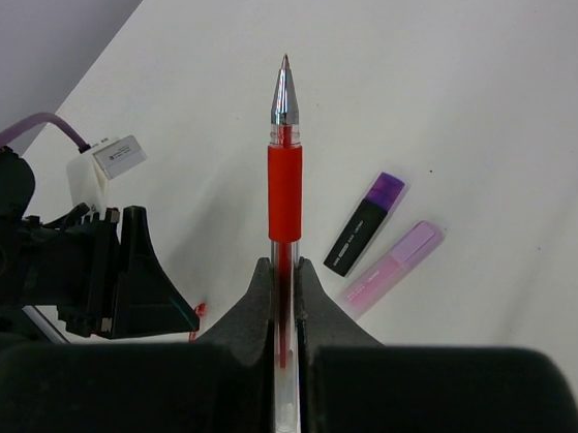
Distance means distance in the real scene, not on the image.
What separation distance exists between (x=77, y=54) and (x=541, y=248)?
702mm

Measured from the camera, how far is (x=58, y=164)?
1.852ft

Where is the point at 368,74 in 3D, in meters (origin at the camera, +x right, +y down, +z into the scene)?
(0.088, -0.157, 0.447)

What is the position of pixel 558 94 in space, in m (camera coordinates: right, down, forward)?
(0.251, -0.113, 0.369)

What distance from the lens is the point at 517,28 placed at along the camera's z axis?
1.339ft

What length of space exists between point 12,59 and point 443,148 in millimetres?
607

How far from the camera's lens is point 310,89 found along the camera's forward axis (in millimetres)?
466

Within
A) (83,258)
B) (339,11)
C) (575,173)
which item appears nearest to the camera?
(83,258)

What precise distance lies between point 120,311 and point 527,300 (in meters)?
0.313

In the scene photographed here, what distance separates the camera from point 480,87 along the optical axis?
398mm

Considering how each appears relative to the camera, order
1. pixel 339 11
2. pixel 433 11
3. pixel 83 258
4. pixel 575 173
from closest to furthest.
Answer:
pixel 83 258
pixel 575 173
pixel 433 11
pixel 339 11

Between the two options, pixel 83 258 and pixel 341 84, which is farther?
pixel 341 84

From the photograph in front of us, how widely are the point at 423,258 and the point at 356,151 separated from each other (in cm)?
13.1

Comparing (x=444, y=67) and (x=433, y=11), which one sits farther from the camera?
(x=433, y=11)

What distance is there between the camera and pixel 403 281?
35.5 centimetres

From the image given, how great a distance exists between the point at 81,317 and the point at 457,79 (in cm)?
40.5

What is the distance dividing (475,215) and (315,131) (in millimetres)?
185

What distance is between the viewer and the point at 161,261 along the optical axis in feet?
1.464

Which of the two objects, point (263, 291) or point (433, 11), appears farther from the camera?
point (433, 11)

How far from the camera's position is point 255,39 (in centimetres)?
52.4

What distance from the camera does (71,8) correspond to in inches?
24.31

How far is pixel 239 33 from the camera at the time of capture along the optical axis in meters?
0.540

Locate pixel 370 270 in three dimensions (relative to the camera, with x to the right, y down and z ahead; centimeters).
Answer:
(7.2, 4.7, 35.6)
